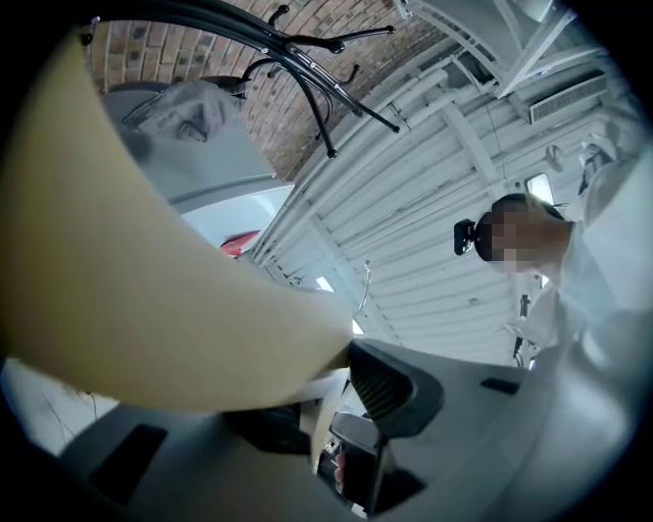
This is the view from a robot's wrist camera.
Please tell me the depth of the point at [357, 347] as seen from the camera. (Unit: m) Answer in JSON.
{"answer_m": 0.093}
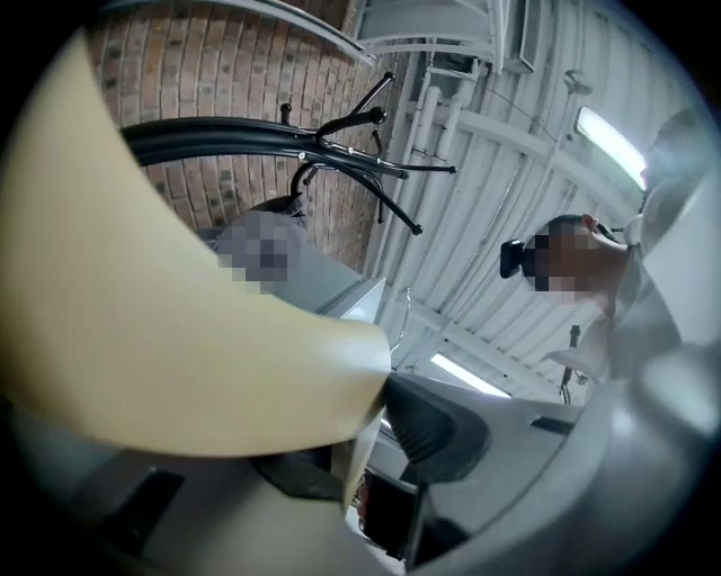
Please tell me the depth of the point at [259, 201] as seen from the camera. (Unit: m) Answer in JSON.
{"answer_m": 0.618}
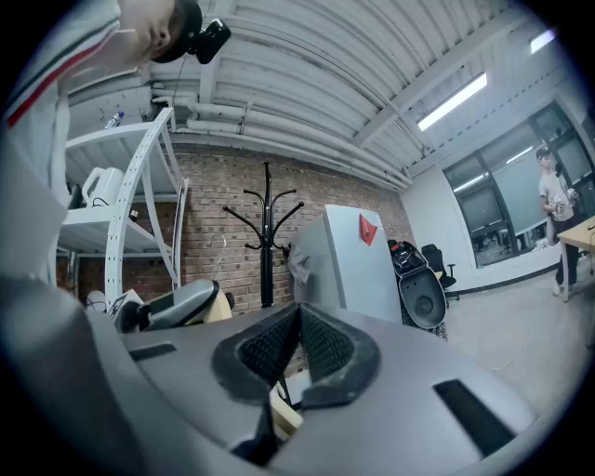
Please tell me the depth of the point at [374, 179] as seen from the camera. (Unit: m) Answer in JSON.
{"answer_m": 2.307}
